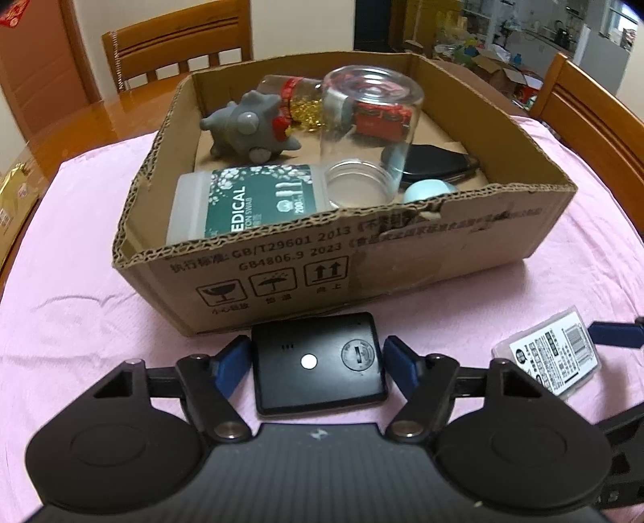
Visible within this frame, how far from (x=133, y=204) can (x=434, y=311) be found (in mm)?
171

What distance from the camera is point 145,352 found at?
0.500 ft

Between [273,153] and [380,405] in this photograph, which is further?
[273,153]

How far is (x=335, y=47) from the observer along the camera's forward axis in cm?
155.8

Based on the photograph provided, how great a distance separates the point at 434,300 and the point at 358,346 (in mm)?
61

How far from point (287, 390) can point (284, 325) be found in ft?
0.113

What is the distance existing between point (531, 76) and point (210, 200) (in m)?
3.769

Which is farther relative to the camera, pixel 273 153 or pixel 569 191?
pixel 273 153

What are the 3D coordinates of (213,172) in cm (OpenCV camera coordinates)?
(-5.7, -5.3, 15.0)

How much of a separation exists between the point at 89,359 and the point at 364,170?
0.670 feet

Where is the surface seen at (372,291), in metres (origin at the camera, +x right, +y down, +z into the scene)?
(0.029, 0.011, 0.160)

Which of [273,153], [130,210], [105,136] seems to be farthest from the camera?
[105,136]

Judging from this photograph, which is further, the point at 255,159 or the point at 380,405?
the point at 255,159

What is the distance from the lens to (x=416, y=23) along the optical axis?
2.375m

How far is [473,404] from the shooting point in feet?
0.446

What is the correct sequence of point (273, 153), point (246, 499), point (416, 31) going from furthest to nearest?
point (416, 31), point (273, 153), point (246, 499)

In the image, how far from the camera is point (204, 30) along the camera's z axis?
1.680ft

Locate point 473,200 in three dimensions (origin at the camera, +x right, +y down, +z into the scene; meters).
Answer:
(0.066, -0.030, 0.113)

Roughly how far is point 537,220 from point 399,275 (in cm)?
9.3

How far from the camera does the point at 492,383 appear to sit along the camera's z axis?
78mm

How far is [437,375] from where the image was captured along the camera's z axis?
0.281ft

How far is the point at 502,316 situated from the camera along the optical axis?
166 mm

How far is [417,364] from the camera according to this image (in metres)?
0.104
